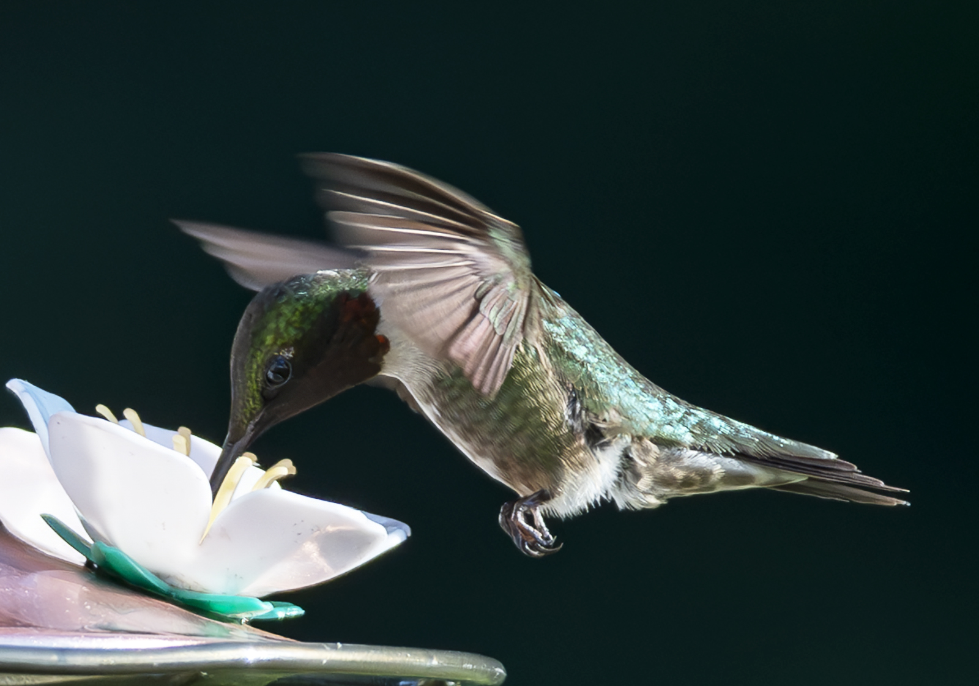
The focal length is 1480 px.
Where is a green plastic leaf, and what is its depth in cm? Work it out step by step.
Position in the image: (166, 591)
Edge pixels: (41, 514), (301, 615)
Span in the image = √((301 − 41)² + (615 − 514)²) = 279 px
Real span ≈ 2.8 cm
Distance = focal length × real span ÷ span in the image = 1480 × 2.8 ÷ 279 = 14.9 cm
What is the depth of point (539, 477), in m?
0.183
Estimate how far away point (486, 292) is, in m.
0.159
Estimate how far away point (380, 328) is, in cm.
17.2
